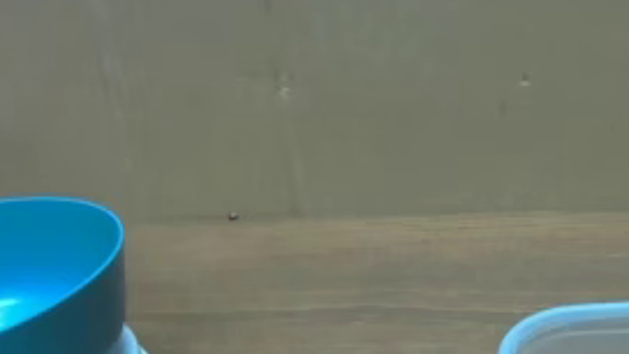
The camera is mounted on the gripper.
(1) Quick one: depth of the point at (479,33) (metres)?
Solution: 0.568
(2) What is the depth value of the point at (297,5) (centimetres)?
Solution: 59.6
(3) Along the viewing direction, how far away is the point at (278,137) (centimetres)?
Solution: 64.2
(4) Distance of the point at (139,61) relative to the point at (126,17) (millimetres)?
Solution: 35
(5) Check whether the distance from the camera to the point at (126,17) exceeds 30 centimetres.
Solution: yep
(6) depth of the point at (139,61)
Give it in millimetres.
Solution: 647
